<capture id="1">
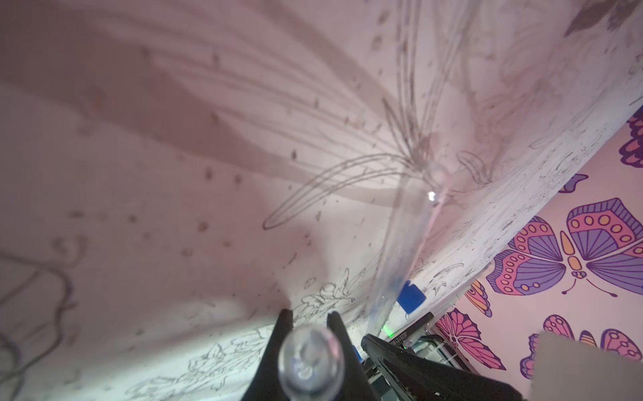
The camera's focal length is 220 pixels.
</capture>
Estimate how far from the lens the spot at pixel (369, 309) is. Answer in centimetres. 16.3 cm
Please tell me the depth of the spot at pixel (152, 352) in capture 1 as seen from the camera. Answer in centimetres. 6.4 cm
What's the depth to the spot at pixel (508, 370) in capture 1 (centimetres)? 53.0 cm
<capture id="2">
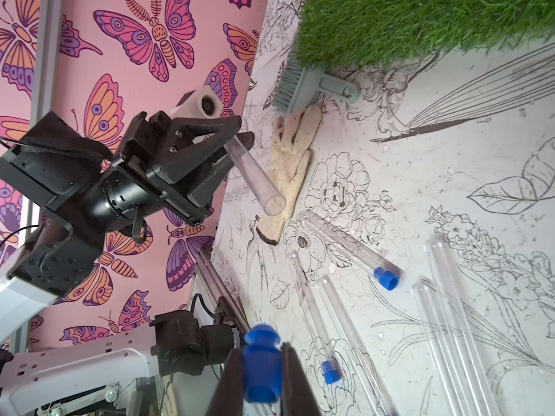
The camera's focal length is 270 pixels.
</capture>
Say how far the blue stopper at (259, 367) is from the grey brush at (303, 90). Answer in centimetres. 40.5 cm
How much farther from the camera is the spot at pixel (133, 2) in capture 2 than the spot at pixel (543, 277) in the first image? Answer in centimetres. 11.7 cm
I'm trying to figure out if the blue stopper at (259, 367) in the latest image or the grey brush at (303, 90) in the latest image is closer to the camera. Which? the blue stopper
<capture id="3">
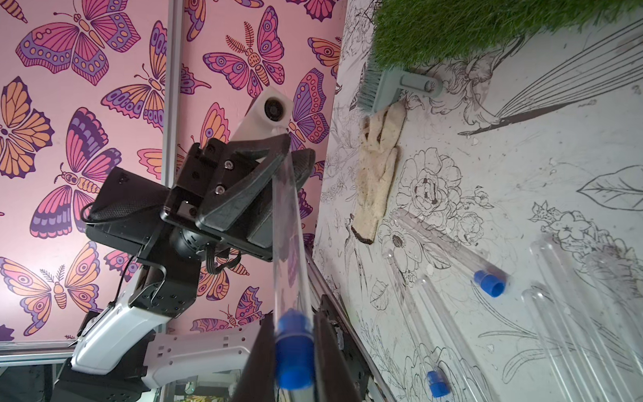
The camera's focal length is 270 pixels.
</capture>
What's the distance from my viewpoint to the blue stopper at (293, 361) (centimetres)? 7.9 cm
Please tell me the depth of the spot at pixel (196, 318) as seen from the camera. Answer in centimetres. 77.3 cm
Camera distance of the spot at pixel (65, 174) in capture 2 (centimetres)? 23.8 cm
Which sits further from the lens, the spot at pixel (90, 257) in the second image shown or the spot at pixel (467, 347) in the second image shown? the spot at pixel (90, 257) in the second image shown
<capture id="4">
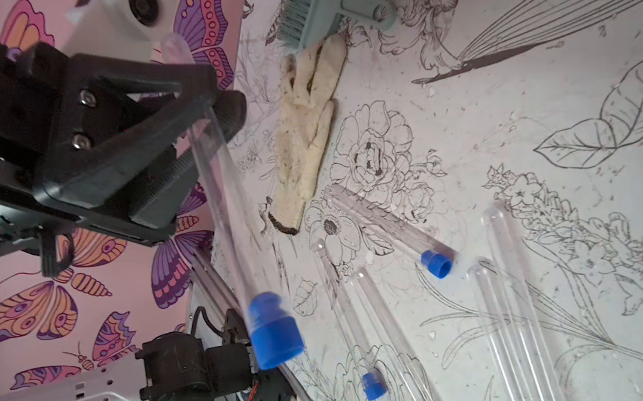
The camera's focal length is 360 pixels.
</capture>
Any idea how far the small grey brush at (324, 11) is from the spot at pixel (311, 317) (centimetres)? 31.4 cm
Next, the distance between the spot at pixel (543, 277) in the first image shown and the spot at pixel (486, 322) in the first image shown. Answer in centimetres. 18.3 cm
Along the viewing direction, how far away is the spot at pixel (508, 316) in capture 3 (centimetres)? 25.2 cm
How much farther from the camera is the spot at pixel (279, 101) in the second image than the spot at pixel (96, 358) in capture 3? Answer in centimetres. 13.6 cm
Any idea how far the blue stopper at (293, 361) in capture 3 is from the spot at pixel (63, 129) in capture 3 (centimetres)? 79.4 cm
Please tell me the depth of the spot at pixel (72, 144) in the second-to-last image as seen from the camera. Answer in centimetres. 57.0 cm
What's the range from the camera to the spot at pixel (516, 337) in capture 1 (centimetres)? 49.7 cm
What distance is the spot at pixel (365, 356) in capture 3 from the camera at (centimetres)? 46.1 cm
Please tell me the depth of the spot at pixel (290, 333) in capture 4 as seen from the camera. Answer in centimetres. 11.1 cm
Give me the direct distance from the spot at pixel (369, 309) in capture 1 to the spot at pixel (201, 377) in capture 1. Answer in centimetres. 11.3 cm
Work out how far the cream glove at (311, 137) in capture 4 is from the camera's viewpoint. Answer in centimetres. 40.6 cm
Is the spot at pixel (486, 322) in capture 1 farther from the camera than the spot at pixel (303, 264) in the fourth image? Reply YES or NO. YES
